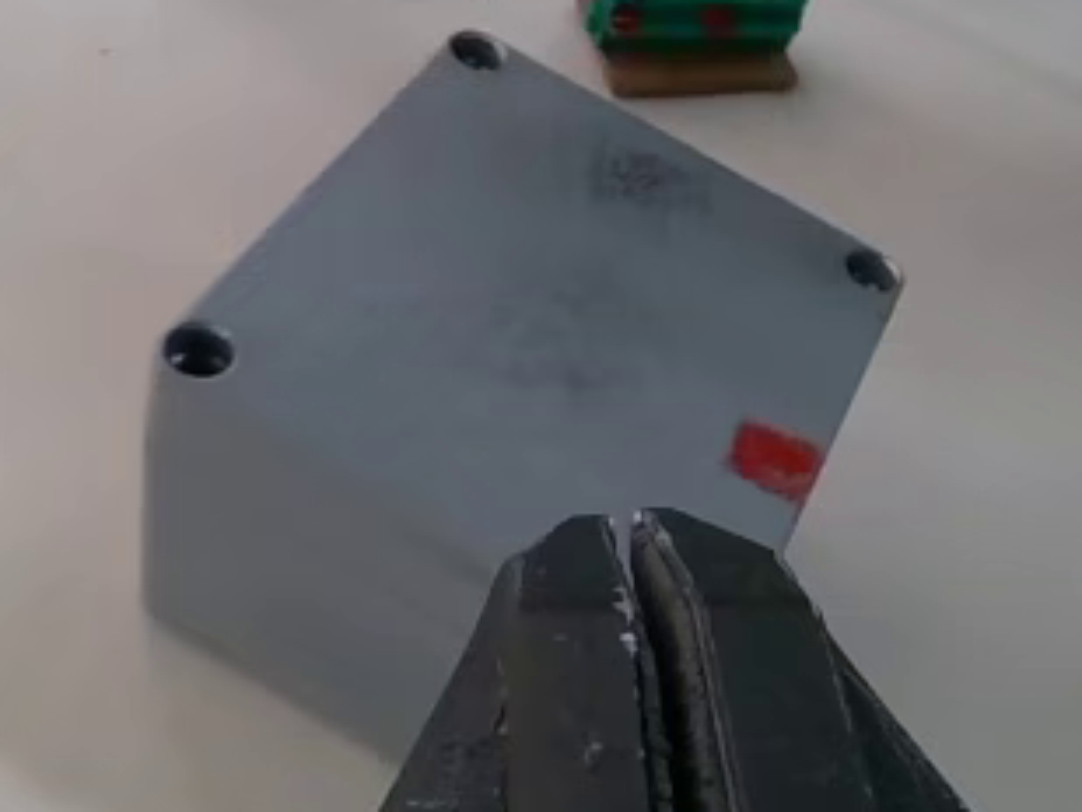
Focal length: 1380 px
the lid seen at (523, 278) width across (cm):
6.8
